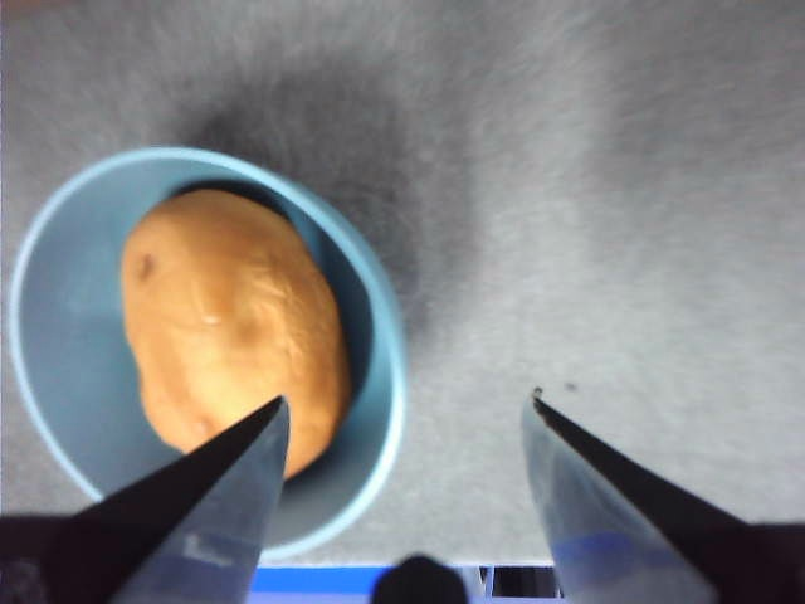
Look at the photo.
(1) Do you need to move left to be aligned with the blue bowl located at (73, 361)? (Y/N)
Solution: Y
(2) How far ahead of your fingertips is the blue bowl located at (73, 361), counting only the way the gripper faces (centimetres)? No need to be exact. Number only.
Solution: 5
